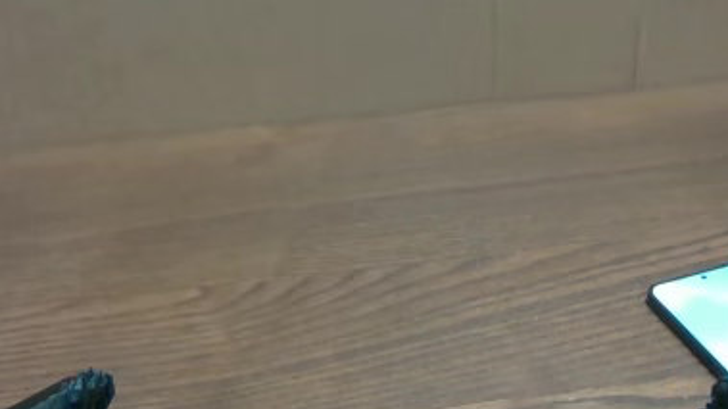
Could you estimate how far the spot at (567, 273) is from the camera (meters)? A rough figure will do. 0.38 meters
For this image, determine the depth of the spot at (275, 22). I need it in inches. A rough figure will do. 23 inches
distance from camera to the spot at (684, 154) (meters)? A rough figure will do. 0.49 meters
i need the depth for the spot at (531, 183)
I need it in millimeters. 475 millimeters
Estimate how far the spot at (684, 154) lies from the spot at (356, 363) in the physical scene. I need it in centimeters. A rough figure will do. 33 centimeters
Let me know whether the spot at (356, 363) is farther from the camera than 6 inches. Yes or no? Yes
